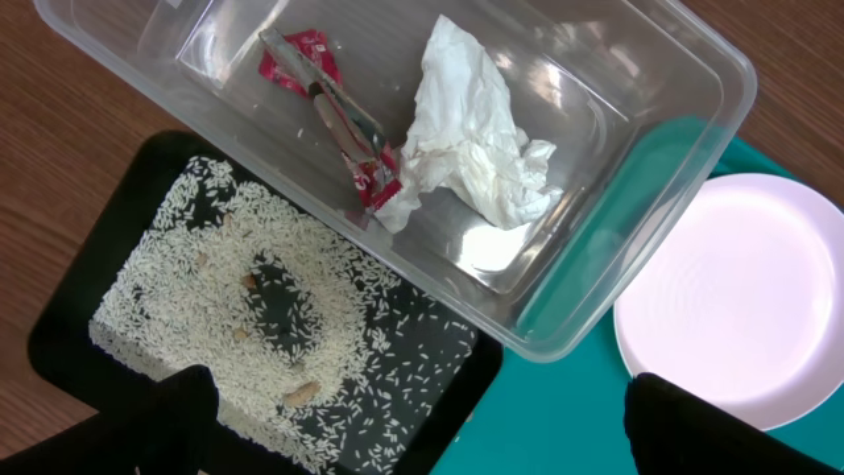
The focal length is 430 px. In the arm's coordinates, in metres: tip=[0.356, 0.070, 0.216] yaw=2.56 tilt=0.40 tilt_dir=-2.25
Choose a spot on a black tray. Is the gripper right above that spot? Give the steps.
Black tray: pixel (71, 363)
Where the gripper would land: (410, 268)
Error right in the picture ~ -0.236 m
Error up in the picture ~ -0.067 m
Picture right, in the arm's axes = (cos(yaw), sin(yaw)) = (cos(2.56), sin(2.56)) = (-0.836, 0.549)
Picture up, in the arm's axes = (-sin(yaw), cos(yaw)) = (-0.549, -0.836)
Move = error right * picture right + error up * picture up = -0.236 * (-0.836, 0.549) + (-0.067) * (-0.549, -0.836) = (0.234, -0.074) m
Target = tip + move = (0.356, 0.070) + (0.234, -0.074) = (0.590, -0.004) m
Length of the move = sqrt(0.234**2 + (-0.074)**2) = 0.245 m
Lined up (within 0.02 m)? 0.245 >= 0.02, so no
